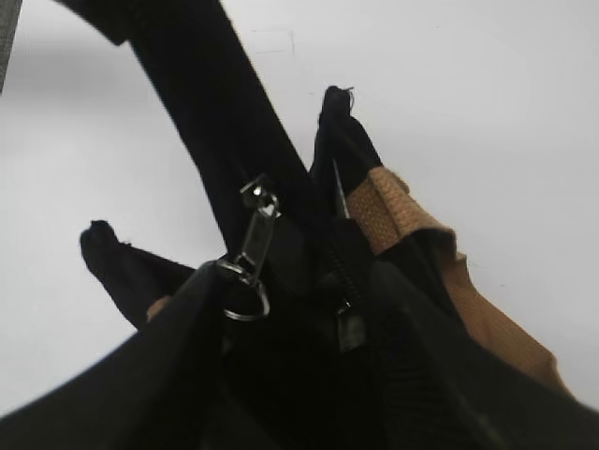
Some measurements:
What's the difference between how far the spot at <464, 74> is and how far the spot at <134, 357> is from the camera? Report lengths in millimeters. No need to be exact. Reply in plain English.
327 millimetres farther.
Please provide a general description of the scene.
A black fabric item with tan sections and shiny metal hardware is seen up close against a pale, plain surface. A long black strip extends from it towards the upper left. Dark, blurred gripper fingers appear at the lower edge of the view.
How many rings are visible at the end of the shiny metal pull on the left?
There is one ring.
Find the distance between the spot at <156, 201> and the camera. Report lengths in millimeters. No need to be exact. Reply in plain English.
Depth: 344 millimetres.
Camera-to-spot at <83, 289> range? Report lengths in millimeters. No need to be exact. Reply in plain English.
Somewhere near 317 millimetres.
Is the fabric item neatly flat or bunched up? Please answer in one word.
Bunched
